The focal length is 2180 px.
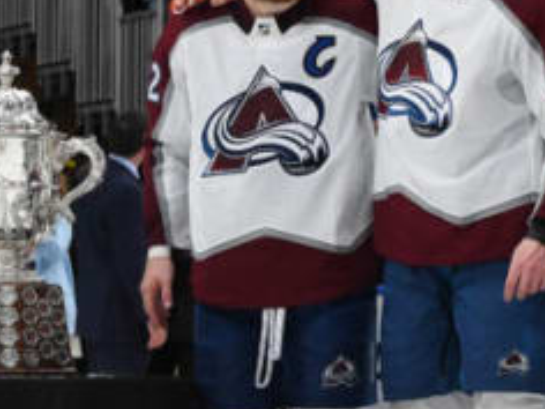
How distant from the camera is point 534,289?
4758mm

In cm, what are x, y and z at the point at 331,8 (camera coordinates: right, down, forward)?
(14, -47, 515)

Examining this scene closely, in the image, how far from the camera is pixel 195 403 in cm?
481

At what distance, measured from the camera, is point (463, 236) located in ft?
16.0

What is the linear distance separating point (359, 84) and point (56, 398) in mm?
1111

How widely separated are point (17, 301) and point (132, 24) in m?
5.74

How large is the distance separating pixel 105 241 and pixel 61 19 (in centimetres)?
304

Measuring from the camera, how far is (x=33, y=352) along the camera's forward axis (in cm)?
474

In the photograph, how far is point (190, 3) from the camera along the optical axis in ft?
17.1

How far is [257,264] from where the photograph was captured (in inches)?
198

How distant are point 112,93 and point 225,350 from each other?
5.55 metres

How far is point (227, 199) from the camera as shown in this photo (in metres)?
5.07

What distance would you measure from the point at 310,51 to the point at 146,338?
2912 mm

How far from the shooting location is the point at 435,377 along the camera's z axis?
16.1 feet

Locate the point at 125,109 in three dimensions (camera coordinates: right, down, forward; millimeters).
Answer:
(-690, -447, 10294)

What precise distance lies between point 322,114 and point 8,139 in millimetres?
728

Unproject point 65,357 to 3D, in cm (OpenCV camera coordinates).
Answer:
(-45, 33, 485)

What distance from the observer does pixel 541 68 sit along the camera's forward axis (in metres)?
4.88
